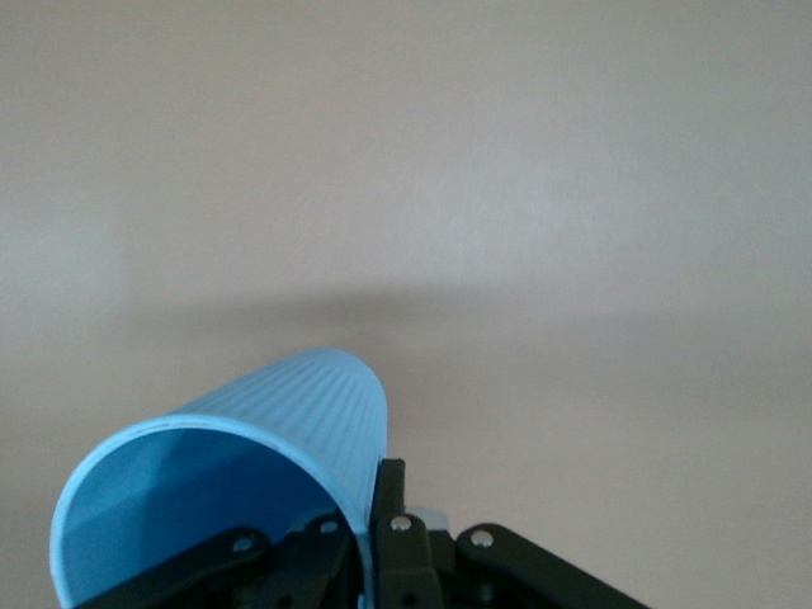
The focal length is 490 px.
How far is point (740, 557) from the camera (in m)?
0.40
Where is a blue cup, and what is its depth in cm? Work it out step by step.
Pixel: (283, 447)
Endpoints: (67, 483), (375, 472)
Span in pixels = √((375 − 67)² + (483 − 472)²) = 308 px
Real span ≈ 8.0 cm
Depth = focal length × real span / span in pixels = 490 × 8.0 / 308 = 12.7 cm
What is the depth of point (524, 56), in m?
0.37
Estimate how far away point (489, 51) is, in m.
0.37
